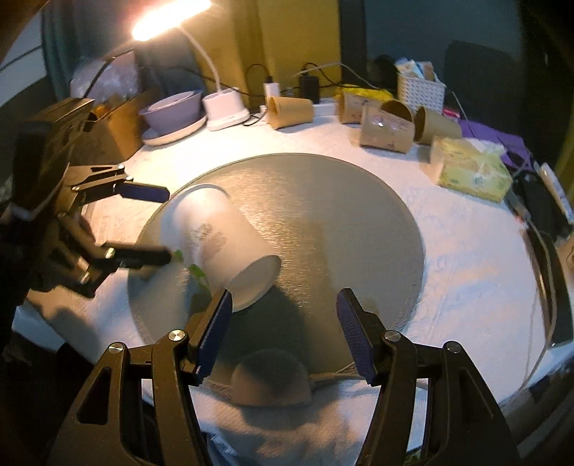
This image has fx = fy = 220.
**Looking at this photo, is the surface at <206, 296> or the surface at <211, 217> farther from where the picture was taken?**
surface at <206, 296>

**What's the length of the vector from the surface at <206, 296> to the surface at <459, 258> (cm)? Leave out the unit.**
24.2

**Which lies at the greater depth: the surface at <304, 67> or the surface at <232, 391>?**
surface at <304, 67>

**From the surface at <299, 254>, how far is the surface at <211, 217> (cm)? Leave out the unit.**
8.5

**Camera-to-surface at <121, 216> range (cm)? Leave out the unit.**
27.0

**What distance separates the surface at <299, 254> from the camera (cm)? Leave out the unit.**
19.4

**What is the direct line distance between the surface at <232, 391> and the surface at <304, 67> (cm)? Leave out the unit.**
55.2

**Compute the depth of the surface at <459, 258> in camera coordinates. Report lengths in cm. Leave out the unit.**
16.8

